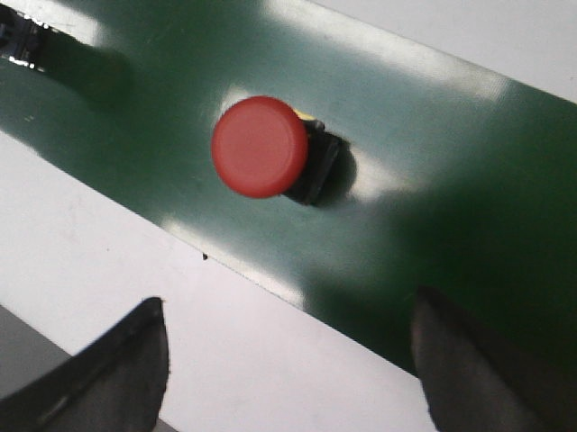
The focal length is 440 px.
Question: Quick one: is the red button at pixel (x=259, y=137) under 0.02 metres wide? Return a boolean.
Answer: False

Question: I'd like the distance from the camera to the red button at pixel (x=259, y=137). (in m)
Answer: Close to 0.170 metres.

